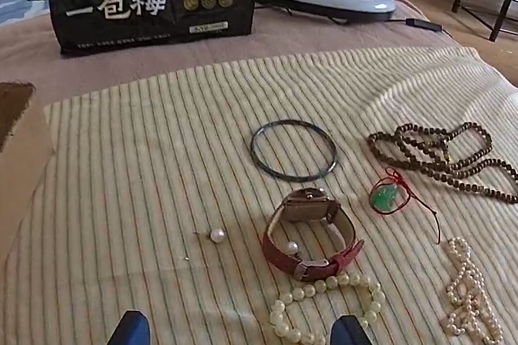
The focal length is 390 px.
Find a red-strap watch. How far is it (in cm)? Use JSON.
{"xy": [308, 203], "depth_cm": 24.3}
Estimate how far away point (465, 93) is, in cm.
38.2
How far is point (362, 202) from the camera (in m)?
0.271
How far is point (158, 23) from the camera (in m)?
0.385
